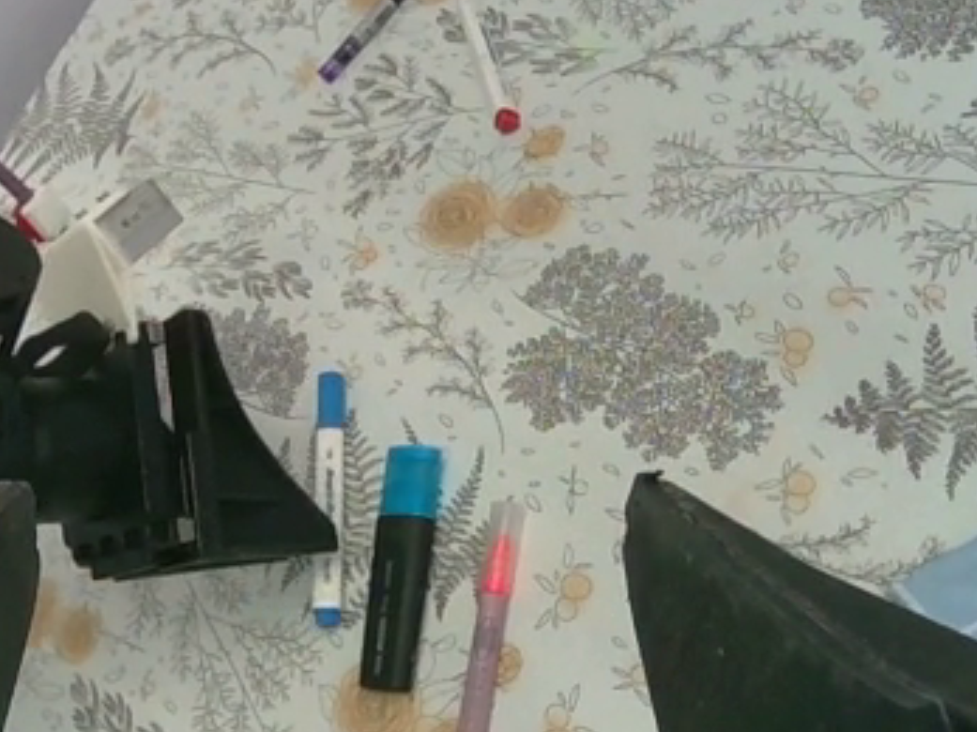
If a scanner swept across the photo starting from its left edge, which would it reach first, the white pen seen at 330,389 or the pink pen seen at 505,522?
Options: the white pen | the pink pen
the white pen
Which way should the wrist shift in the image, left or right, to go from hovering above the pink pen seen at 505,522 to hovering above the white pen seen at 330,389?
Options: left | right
left
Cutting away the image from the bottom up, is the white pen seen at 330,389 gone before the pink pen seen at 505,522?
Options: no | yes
no
